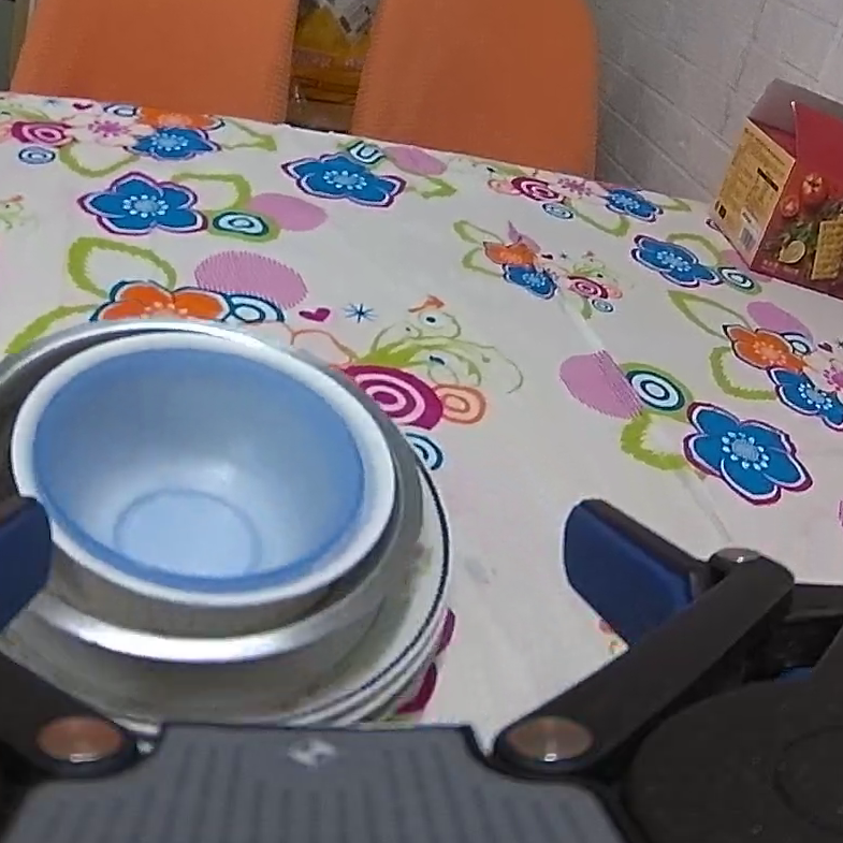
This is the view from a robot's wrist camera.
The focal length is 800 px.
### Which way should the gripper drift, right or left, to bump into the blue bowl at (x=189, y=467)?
Left

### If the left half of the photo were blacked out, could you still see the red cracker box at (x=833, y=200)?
Yes

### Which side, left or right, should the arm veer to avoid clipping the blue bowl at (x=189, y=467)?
Right

